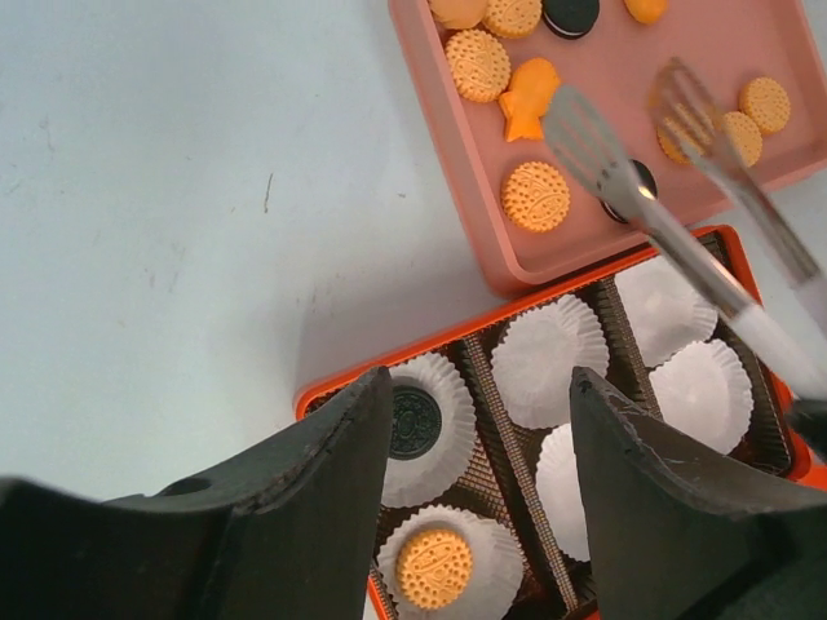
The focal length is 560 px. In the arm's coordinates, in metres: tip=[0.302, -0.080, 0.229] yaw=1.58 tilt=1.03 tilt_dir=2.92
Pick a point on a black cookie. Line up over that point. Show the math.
Black cookie: at (565, 26)
Spot straight below the gripper: (361, 375)
Offset right in the picture ≈ 0.133 m
Offset up in the picture ≈ 0.246 m
Picture right, in the arm's axes = (cos(yaw), sin(yaw)) = (cos(1.58), sin(1.58)) = (-0.009, 1.000)
Picture up, in the arm's axes = (-sin(yaw), cos(yaw)) = (-1.000, -0.009)
Move = offset right × picture right + offset up × picture up = 0.133 × (-0.009, 1.000) + 0.246 × (-1.000, -0.009) = (-0.247, 0.131) m
New position = tip + move = (0.302, -0.080) + (-0.247, 0.131) = (0.055, 0.051) m
Length of the move = √((-0.247)² + 0.131²) = 0.280 m
Lined up before the move (within 0.02 m)? 0.280 ≥ 0.02, so no
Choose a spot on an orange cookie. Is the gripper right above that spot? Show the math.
Orange cookie: at (534, 187)
Spot straight below the gripper: (361, 375)
Offset right in the picture ≈ 0.108 m
Offset up in the picture ≈ 0.125 m
Picture right, in the arm's axes = (cos(yaw), sin(yaw)) = (cos(1.58), sin(1.58)) = (-0.009, 1.000)
Picture up, in the arm's axes = (-sin(yaw), cos(yaw)) = (-1.000, -0.009)
Move = offset right × picture right + offset up × picture up = 0.108 × (-0.009, 1.000) + 0.125 × (-1.000, -0.009) = (-0.126, 0.107) m
New position = tip + move = (0.302, -0.080) + (-0.126, 0.107) = (0.176, 0.027) m
Length of the move = √((-0.126)² + 0.107²) = 0.165 m
Lined up (within 0.02 m)? 0.165 ≥ 0.02, so no
